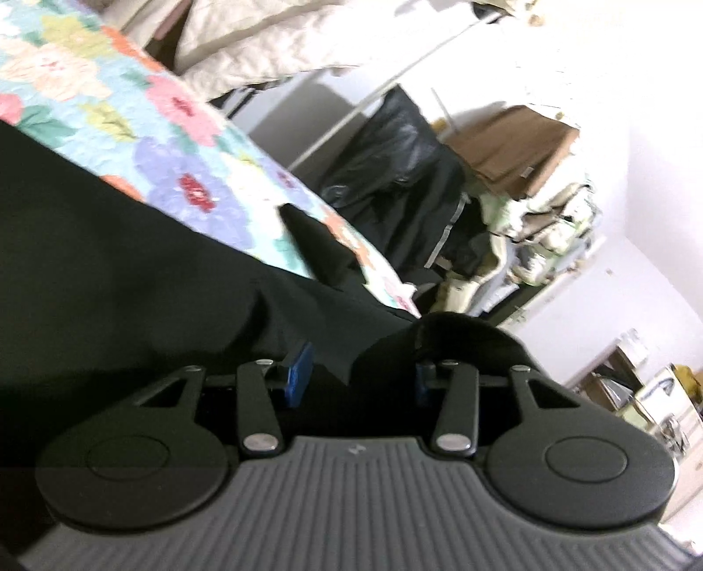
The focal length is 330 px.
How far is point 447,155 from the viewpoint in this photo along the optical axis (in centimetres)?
114.4

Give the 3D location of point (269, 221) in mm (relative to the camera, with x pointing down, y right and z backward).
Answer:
(-71, -105, -390)

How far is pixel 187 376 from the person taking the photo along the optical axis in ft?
0.28

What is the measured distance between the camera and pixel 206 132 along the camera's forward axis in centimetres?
39.7

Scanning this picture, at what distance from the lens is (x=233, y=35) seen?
1.894ft

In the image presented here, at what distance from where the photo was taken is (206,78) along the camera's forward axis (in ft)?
1.89

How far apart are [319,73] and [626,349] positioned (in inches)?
120.49

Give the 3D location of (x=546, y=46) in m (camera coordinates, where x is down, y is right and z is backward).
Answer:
(-1.174, 0.962, -1.124)

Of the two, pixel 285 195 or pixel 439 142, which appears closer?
pixel 285 195

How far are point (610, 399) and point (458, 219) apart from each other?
7.151ft

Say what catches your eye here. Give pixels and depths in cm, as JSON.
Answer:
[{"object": "floral bedspread", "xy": [183, 145], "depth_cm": 31.6}]

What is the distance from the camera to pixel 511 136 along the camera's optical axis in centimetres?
118.4

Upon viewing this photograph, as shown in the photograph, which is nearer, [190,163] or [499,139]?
[190,163]

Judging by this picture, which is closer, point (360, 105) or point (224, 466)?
point (224, 466)

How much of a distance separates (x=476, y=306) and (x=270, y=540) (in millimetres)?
1682

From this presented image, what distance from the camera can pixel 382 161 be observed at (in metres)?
1.00

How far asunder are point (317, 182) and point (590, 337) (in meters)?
2.83

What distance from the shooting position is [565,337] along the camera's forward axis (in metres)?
2.61
